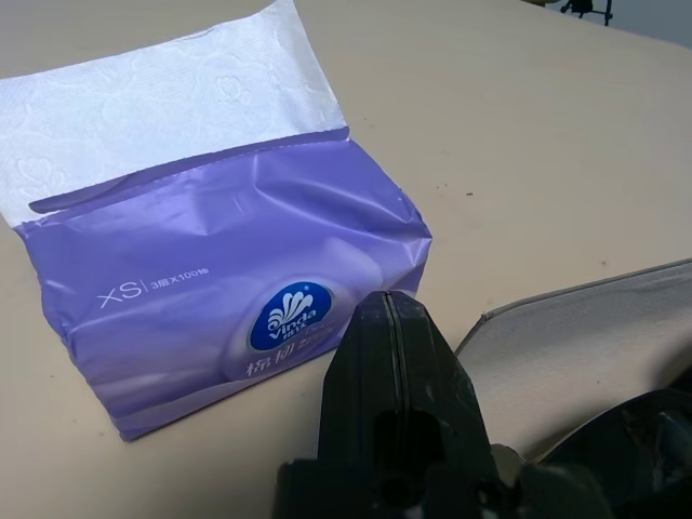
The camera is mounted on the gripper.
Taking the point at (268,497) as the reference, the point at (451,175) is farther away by 5.7 inches.
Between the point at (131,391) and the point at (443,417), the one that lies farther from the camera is the point at (131,391).
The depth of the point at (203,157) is 5.4 inches.
